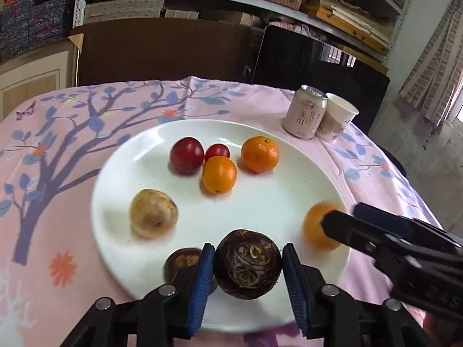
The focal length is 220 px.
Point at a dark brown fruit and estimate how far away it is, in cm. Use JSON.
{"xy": [247, 267], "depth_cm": 10.9}
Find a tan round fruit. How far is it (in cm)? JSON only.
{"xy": [153, 213], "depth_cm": 15.0}
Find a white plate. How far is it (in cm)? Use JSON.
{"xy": [286, 183], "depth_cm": 27.1}
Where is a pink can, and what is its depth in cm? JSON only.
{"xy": [304, 112], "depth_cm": 34.8}
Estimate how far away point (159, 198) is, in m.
0.156
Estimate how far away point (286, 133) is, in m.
0.387
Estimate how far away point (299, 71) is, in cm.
95.8
